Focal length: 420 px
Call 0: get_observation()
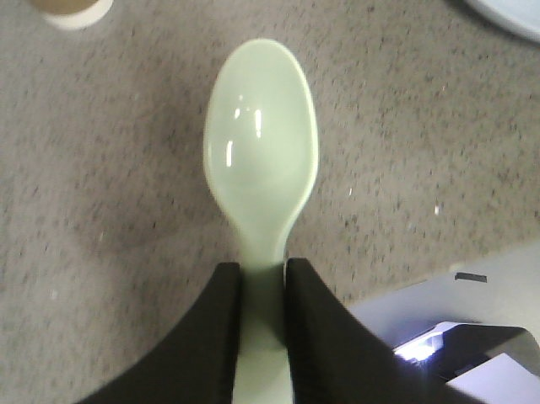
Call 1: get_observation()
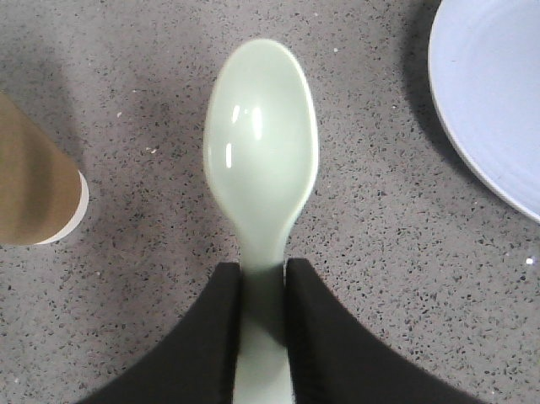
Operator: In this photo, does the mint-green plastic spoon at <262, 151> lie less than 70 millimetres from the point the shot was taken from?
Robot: nope
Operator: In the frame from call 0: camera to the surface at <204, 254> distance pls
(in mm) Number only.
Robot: 261
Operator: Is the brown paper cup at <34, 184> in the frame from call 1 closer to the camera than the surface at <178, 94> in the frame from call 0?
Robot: yep
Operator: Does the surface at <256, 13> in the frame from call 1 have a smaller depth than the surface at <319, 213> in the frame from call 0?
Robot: nope
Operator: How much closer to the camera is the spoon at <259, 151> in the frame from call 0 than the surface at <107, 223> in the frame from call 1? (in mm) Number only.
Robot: 152
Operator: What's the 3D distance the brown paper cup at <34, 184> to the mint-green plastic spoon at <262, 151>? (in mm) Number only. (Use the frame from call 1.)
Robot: 143
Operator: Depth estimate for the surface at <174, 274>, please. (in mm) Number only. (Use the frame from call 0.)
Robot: 258
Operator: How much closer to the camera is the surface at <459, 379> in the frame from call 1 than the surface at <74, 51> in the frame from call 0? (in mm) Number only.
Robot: 68
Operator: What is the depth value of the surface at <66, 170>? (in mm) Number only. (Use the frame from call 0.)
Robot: 280
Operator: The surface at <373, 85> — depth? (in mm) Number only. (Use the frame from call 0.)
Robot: 290
